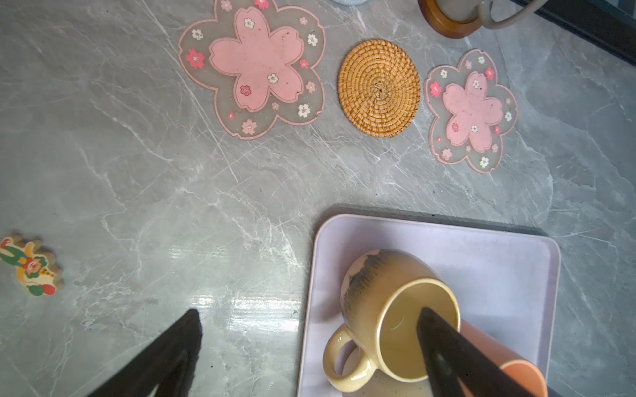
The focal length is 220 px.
| end effector approach distance the rattan coaster at [378, 79] | 23.3 centimeters. |
| end effector approach distance the beige cup at [389, 284] | 7.2 centimeters. |
| the beige cup at [389, 284] left-right relation to gripper | Right. |
